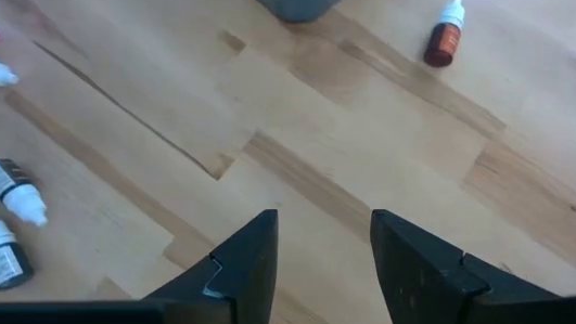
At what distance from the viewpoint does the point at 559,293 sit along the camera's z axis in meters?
0.209

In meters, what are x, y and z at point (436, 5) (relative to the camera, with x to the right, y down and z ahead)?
(0.107, -0.113, 0.252)

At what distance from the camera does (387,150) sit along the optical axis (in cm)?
23.1

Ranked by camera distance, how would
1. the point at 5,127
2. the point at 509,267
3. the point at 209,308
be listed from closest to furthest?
the point at 209,308, the point at 509,267, the point at 5,127

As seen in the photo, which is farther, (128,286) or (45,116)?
(45,116)

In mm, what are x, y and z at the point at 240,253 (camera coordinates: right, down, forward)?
(-10, 19, 76)

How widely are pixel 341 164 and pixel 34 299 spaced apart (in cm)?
20.8

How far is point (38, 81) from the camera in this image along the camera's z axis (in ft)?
0.811

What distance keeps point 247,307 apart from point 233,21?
22.9cm

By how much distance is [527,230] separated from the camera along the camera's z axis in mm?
217

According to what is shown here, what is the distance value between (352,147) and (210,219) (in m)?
0.102

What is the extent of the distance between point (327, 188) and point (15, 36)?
0.243m

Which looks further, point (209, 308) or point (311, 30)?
point (311, 30)

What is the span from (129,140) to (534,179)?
26.7cm

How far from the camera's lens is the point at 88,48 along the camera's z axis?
0.252 metres

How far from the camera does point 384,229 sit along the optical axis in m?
0.100

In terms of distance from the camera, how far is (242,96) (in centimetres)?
24.1

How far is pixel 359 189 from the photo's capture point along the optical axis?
22.6 centimetres

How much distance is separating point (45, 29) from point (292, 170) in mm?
203

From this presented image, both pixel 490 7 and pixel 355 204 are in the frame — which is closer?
pixel 355 204

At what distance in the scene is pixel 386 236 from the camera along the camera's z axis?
0.097m

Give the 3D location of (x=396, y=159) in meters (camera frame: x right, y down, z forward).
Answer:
(0.071, -0.001, 0.230)

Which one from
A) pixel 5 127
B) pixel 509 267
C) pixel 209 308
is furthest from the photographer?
pixel 5 127
